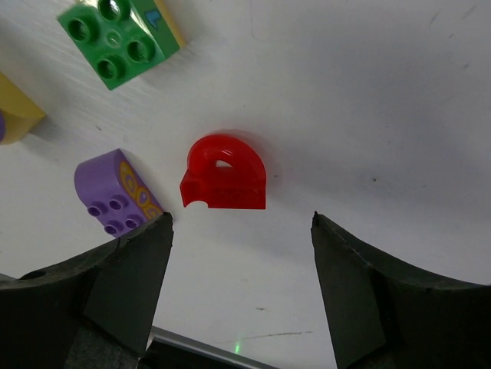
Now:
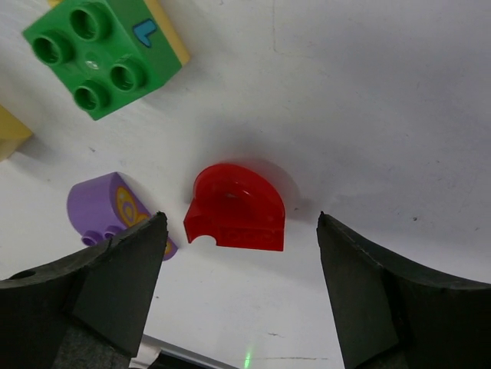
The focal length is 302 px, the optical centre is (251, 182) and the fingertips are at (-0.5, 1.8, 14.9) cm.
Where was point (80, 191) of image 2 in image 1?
[87, 168]
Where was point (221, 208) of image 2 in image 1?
[212, 173]
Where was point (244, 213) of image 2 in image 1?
[232, 175]
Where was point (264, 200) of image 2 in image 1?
[248, 162]
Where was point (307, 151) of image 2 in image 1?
[282, 121]
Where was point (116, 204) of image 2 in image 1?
[119, 175]
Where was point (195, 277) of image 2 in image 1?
[189, 250]
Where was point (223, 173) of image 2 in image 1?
[213, 142]
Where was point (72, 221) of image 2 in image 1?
[79, 194]
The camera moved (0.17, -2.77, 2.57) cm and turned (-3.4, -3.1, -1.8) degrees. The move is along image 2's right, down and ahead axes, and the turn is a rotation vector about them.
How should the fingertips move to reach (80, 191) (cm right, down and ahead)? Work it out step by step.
In image 1: (87, 168)
Lens distortion: small
Without the rotation = (87, 168) rotated by (3.4, 3.1, 1.8) degrees = (108, 146)
Parallax in y = 146 - 191 = -45 px
Pixels from centre = 146 - 182 = -36 px
Depth = (focal length × move down - pixels from centre × move ahead) / parallax = (302 × (-2.77) - (-36) × 2.57) / (-45) = (-836.54 - (-92.52)) / (-45) = -744.02 / (-45) = 16.5 cm
Right of the camera = (x - centre x) × depth / focal length = (80 - 251) × 16.5 / 302 = -9.3 cm
Down from the camera = (y - centre y) × depth / focal length = (191 - 182) × 16.5 / 302 = 0.5 cm
Offset = (right, down, depth) - fingertips = (-9.3, 0.5, 16.5) - (-0.5, 1.8, 14.9) = (-8.8, -1.3, 1.6) cm
If I closed now, would that point be between the fingertips? no
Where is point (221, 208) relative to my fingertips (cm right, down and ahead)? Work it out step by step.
In image 1: (212, 173)
Lens distortion: small
Without the rotation = (212, 173) rotated by (3.4, 3.1, 1.8) degrees = (229, 154)
Parallax in y = 154 - 208 = -54 px
Pixels from centre = 154 - 182 = -28 px
Depth = (focal length × move down - pixels from centre × move ahead) / parallax = (302 × (-2.77) - (-28) × 2.57) / (-54) = (-836.54 - (-71.96)) / (-54) = -764.58 / (-54) = 14.2 cm
Right of the camera = (x - centre x) × depth / focal length = (221 - 251) × 14.2 / 302 = -1.4 cm
Down from the camera = (y - centre y) × depth / focal length = (208 - 182) × 14.2 / 302 = 1.2 cm
Offset = (right, down, depth) - fingertips = (-1.4, 1.2, 14.2) - (-0.5, 1.8, 14.9) = (-0.9, -0.6, -0.7) cm
If I closed now, would that point be between the fingertips? yes
